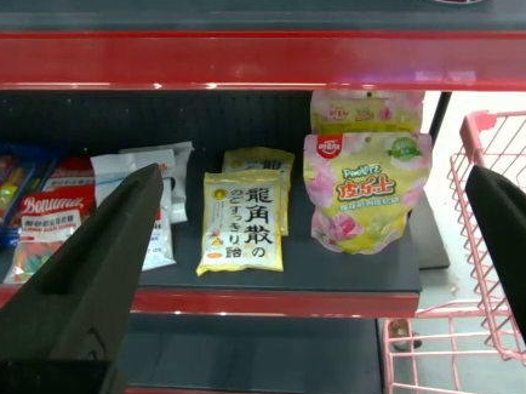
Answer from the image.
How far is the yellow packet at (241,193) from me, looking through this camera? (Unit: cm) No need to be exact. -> roughly 66 cm
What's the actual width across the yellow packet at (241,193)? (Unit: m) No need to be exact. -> roughly 0.12 m
